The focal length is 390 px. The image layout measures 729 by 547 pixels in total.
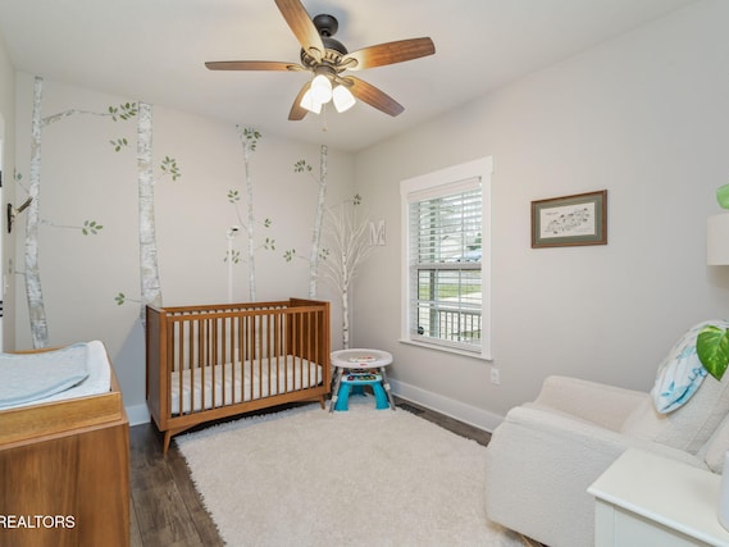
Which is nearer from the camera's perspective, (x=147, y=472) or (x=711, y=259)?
(x=711, y=259)

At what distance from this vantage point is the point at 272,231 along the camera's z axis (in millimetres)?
3628

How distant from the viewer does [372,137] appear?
3673 mm

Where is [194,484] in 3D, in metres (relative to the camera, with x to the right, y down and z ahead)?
(-0.90, 1.12, 2.07)

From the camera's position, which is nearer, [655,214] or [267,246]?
[655,214]

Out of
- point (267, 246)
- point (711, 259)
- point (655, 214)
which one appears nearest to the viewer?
point (711, 259)

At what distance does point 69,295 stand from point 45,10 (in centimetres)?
172

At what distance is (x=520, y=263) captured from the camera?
261cm

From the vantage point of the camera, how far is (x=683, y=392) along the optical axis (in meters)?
1.29

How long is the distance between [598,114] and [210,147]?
284cm

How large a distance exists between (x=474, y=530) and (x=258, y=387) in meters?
1.75

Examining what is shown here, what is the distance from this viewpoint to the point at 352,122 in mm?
3294

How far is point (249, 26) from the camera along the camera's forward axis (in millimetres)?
2025

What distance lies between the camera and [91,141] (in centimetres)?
281

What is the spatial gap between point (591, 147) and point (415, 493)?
2.13 m

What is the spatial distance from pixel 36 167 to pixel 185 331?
4.90 ft

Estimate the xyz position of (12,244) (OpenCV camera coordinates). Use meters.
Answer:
(-2.19, -0.18, 2.44)

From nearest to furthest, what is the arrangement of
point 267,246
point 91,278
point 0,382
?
point 0,382 → point 91,278 → point 267,246

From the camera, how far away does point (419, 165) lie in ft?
11.0

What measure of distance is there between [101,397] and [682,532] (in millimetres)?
1364

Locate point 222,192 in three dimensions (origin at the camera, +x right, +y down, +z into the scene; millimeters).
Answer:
(-1215, -692, 3347)

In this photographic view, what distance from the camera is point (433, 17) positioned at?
194 centimetres

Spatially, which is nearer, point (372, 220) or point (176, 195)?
point (176, 195)
